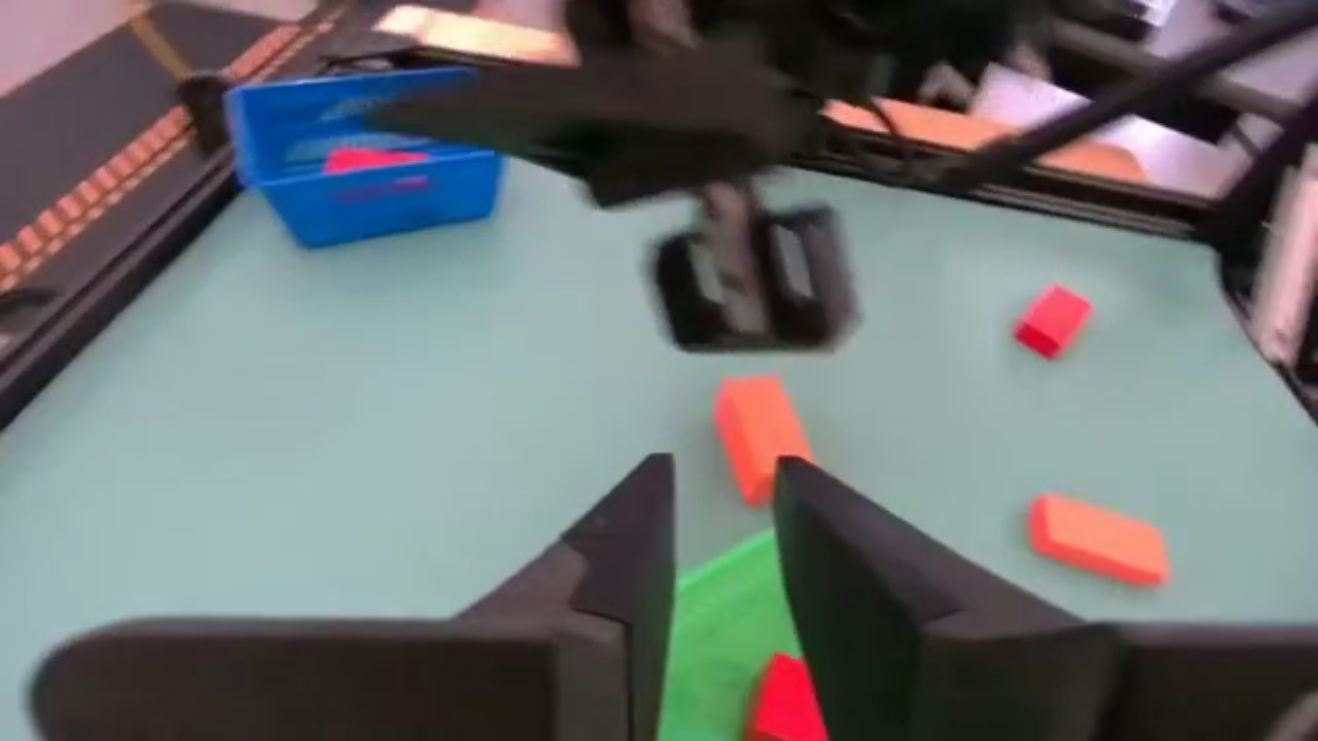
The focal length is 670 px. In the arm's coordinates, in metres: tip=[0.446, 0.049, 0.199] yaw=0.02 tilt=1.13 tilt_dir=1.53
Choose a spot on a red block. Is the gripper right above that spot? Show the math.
Red block: pixel (1051, 326)
Where the gripper would land: below the picture
Error right in the picture ≈ 0.269 m
Error up in the picture ≈ 0.270 m
Picture right, in the arm's axes = (cos(yaw), sin(yaw)) = (cos(0.02), sin(0.02)) = (1.000, 0.020)
Picture up, in the arm's axes = (-sin(yaw), cos(yaw)) = (-0.020, 1.000)
Move = error right · picture right + error up · picture up = 0.269 · (1.000, 0.020) + 0.270 · (-0.020, 1.000) = (0.264, 0.275) m
Target = tip + move = (0.446, 0.049) + (0.264, 0.275) = (0.710, 0.324) m
Distance to move = √(0.264² + 0.275²) = 0.381 m
Lined up (within 0.02 m)? 0.381 ≥ 0.02, so no
